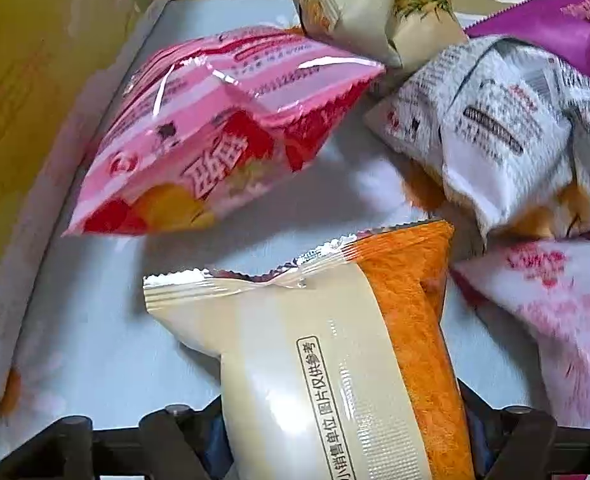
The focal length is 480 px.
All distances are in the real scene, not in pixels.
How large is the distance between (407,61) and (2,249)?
16.5 centimetres

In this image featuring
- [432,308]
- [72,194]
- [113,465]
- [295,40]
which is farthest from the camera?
[72,194]

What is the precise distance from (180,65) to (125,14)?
0.10m

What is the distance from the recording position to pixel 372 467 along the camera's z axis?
94 millimetres

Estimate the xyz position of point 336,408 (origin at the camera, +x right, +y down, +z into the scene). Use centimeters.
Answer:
(0.9, 3.7, 10.1)

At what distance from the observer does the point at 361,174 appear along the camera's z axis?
0.21 meters

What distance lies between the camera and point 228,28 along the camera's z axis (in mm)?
264

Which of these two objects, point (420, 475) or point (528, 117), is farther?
point (528, 117)

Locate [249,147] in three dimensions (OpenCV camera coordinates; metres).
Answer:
(-0.015, -0.030, 0.153)

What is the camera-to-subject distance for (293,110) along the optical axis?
0.14 meters

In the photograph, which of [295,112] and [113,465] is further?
[295,112]

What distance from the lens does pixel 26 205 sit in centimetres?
16.4

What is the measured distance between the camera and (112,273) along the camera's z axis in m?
0.19

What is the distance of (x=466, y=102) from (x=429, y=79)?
2.1 centimetres

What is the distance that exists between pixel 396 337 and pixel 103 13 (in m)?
0.19

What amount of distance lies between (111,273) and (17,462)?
0.12m

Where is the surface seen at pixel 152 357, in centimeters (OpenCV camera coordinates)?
(-5.4, 4.3, 16.8)

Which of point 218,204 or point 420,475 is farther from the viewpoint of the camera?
point 218,204

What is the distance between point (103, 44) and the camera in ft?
0.66

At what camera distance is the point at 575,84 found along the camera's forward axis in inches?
5.46

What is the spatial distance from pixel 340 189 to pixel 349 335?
0.10m

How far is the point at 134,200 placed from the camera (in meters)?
0.14

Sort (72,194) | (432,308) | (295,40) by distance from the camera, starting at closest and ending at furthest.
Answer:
(432,308) → (295,40) → (72,194)
